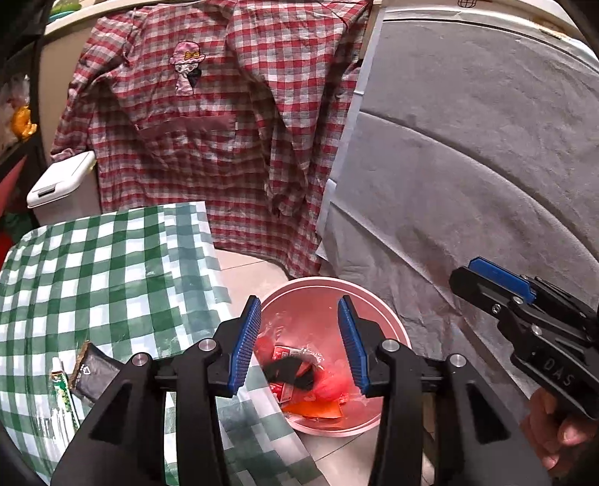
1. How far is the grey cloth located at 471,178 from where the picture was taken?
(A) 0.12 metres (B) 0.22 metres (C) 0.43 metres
(B)
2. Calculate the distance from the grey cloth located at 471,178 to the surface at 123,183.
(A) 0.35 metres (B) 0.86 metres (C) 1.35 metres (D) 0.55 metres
(B)
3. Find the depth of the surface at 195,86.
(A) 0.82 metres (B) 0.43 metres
(B)
